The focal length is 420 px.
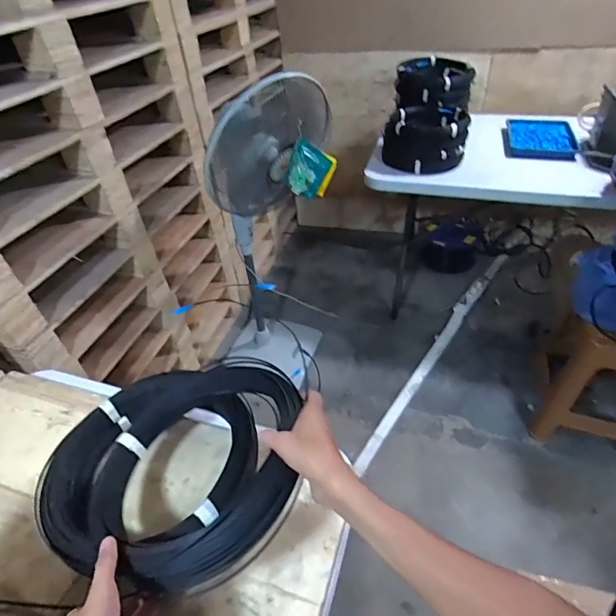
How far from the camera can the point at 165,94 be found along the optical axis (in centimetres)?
147.6

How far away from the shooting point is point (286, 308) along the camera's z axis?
6.572ft

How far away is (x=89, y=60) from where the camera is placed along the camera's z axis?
54.22 inches

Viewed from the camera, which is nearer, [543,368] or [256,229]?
[543,368]

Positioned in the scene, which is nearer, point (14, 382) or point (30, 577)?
point (30, 577)

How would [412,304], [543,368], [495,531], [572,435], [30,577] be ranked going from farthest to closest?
1. [412,304]
2. [543,368]
3. [572,435]
4. [495,531]
5. [30,577]

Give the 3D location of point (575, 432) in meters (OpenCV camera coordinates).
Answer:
(0.937, 0.435, 1.466)

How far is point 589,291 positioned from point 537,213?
45.66 inches

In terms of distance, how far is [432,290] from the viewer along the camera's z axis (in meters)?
2.053

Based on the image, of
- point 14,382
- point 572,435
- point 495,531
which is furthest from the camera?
point 572,435

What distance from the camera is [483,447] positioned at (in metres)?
1.573

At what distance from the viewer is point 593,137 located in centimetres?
169.3

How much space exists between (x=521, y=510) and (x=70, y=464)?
132.3 cm

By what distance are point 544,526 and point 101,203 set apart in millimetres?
1675

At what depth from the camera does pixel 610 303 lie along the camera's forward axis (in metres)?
1.222

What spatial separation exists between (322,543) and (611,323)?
1.132 m

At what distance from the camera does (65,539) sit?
1.830 feet

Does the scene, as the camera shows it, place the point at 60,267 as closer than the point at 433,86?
Yes

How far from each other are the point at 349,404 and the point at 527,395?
2.331 ft

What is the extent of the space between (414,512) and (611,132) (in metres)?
1.596

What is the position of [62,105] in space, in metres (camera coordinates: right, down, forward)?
(-0.641, -0.527, 1.090)

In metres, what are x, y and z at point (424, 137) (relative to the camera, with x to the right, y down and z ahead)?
(0.419, -0.615, 1.507)

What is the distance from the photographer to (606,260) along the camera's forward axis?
123.2 centimetres
